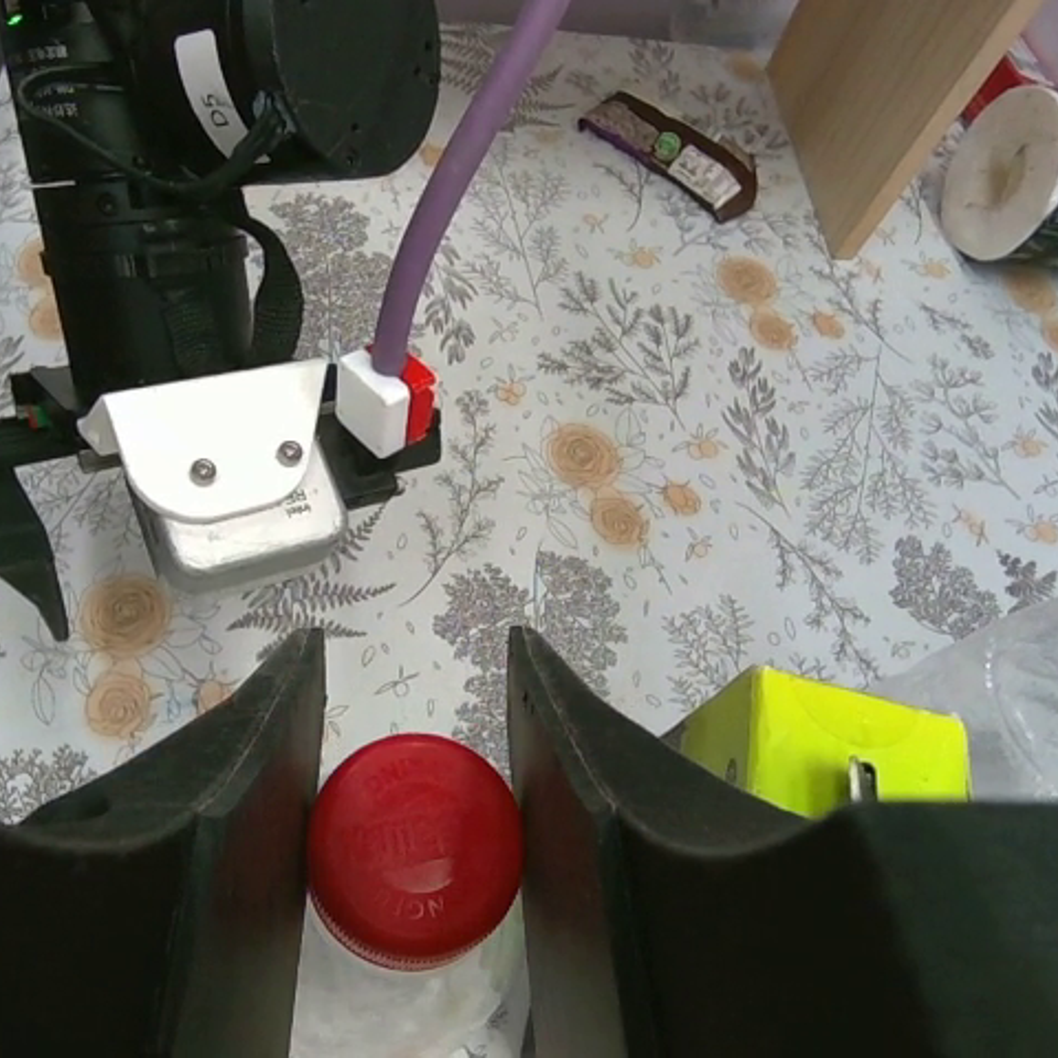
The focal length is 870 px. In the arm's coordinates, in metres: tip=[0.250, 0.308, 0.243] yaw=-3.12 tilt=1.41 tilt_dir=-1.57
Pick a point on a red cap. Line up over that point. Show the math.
Red cap: at (417, 827)
Where the gripper would land: (341, 873)
Error right in the picture ~ -0.002 m
Error up in the picture ~ -0.035 m (measured in the arm's xy plane; from this camera angle, the point appears above the landing spot)
Picture right, in the arm's axes = (cos(yaw), sin(yaw)) = (cos(-3.12), sin(-3.12)) = (-1.000, -0.022)
Picture up, in the arm's axes = (-sin(yaw), cos(yaw)) = (0.022, -1.000)
Move = error right * picture right + error up * picture up = -0.002 * (-1.000, -0.022) + (-0.035) * (0.022, -1.000) = (0.001, 0.035) m
Goal = tip + move = (0.250, 0.308) + (0.001, 0.035) = (0.251, 0.343) m
Distance to move = sqrt(0.001**2 + 0.035**2) = 0.035 m
Lined up already (within 0.02 m)? 0.035 >= 0.02, so no
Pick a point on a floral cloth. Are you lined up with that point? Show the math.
Floral cloth: at (741, 450)
Where the gripper would land: (341, 873)
Error right in the picture ~ 0.204 m
Error up in the picture ~ 0.222 m
Picture right, in the arm's axes = (cos(yaw), sin(yaw)) = (cos(-3.12), sin(-3.12)) = (-1.000, -0.022)
Picture up, in the arm's axes = (-sin(yaw), cos(yaw)) = (0.022, -1.000)
Move = error right * picture right + error up * picture up = 0.204 * (-1.000, -0.022) + 0.222 * (0.022, -1.000) = (-0.199, -0.226) m
Goal = tip + move = (0.250, 0.308) + (-0.199, -0.226) = (0.051, 0.082) m
Distance to move = sqrt((-0.199)**2 + (-0.226)**2) = 0.301 m
Lined up (within 0.02 m)? 0.301 >= 0.02, so no
